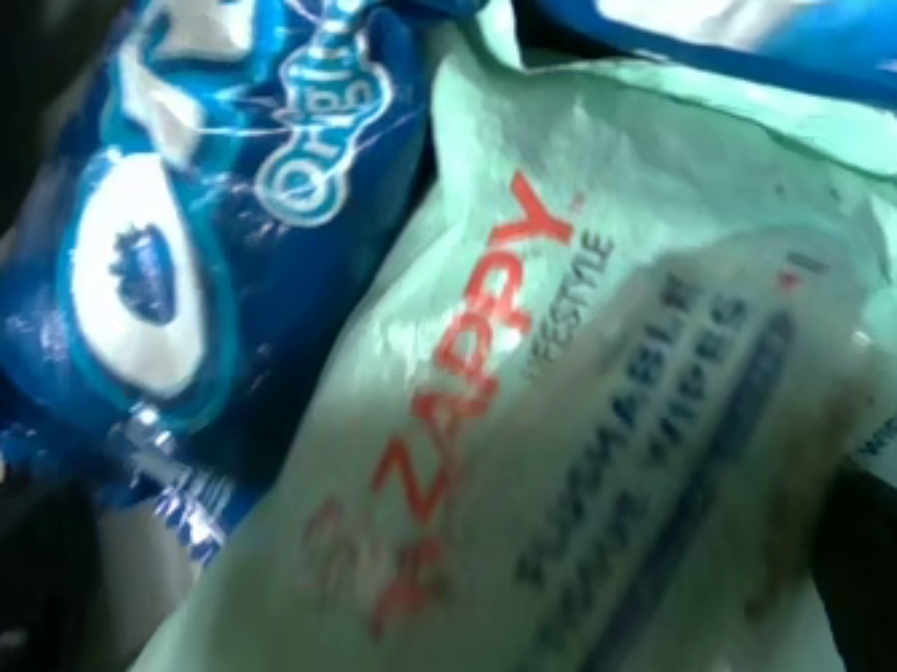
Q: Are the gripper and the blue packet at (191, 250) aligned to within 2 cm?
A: nope
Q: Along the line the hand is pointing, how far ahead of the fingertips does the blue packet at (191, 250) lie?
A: Estimated 1.0 cm.
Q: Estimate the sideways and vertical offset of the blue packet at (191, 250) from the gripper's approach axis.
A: It's 2.6 cm left and 2.9 cm up in the gripper's frame.
